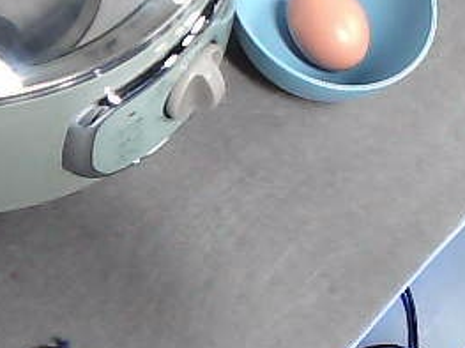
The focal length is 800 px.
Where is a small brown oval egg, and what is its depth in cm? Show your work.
Position in the image: (327, 22)
Endpoints: (289, 23), (368, 23)
Apparent span = 368 - 289 = 79 px
Actual span ≈ 4.7 cm
Distance = focal length × actual span / apparent span = 800 × 4.7 / 79 = 47.6 cm
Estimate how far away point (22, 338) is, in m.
0.387
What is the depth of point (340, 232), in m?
0.453
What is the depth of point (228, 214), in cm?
43.8
